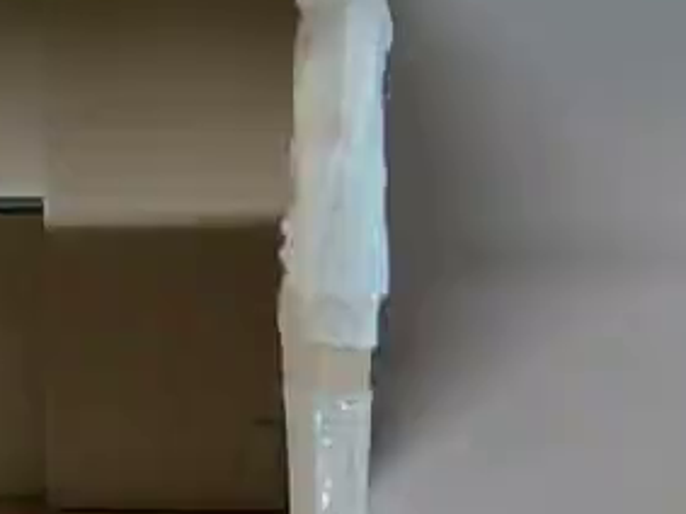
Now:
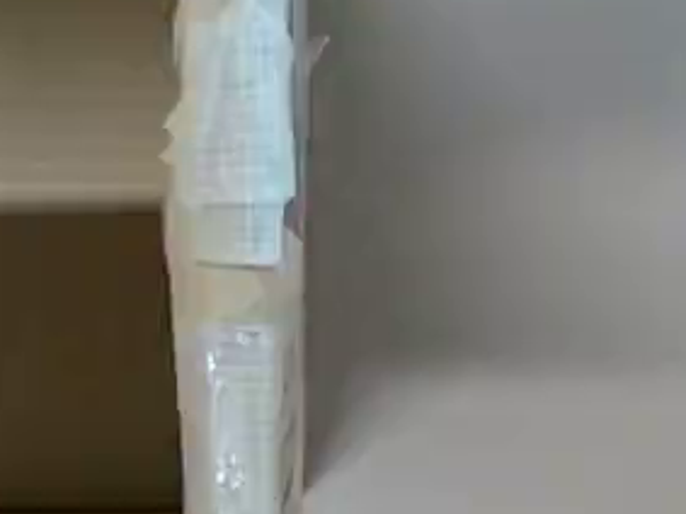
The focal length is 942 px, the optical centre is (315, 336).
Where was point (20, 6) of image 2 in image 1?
[108, 53]
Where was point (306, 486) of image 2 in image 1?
[361, 486]
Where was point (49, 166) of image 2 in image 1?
[133, 197]
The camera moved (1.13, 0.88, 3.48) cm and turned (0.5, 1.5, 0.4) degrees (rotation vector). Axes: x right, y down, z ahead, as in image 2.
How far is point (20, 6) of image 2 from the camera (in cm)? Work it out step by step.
In image 1: (108, 53)
Lens distortion: small
Without the rotation = (108, 53) rotated by (-0.5, -1.5, -0.4) degrees = (81, 62)
Parallax in x = 81 − 20 = 61 px
Pixels from centre = 81 − 315 = -234 px
Depth = (focal length × move right − pixels from centre × move ahead) / parallax = (942 × 1.13 − (-234) × 3.48) / 61 = (1064.46 − (-814.32)) / 61 = 1878.78 / 61 = 30.8 cm
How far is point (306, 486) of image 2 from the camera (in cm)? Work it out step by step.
In image 1: (361, 486)
Lens distortion: small
Without the rotation = (361, 486) rotated by (-0.5, -1.5, -0.4) degrees = (337, 494)
Parallax in x = 337 − 306 = 31 px
Pixels from centre = 337 − 315 = 22 px
Depth = (focal length × move right − pixels from centre × move ahead) / parallax = (942 × 1.13 − 22 × 3.48) / 31 = (1064.46 − 76.56) / 31 = 987.9 / 31 = 31.9 cm
